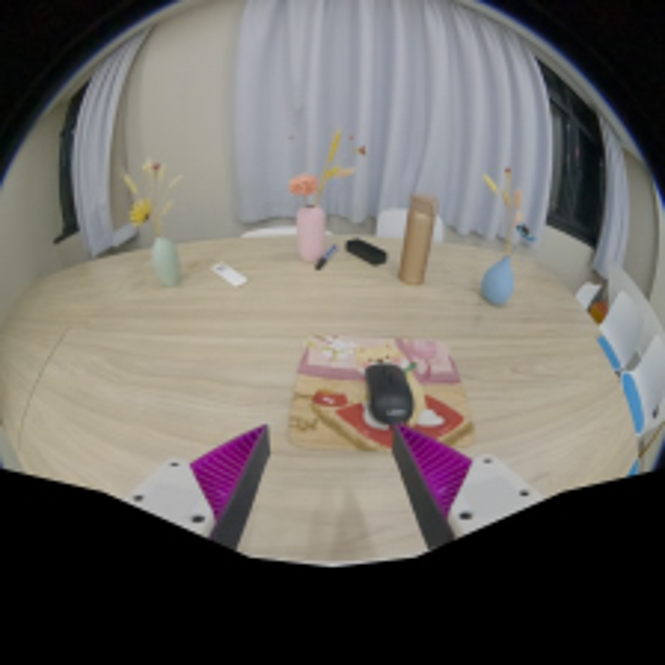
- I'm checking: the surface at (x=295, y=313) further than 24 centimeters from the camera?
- Yes.
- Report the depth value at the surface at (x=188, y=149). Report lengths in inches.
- 34.0 inches.
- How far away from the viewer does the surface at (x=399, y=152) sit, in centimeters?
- 91.0 centimeters.
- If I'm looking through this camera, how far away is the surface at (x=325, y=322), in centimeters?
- 48.2 centimeters.
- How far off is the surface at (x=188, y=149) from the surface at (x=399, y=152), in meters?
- 0.997 meters.
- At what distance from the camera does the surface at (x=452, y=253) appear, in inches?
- 30.6 inches.
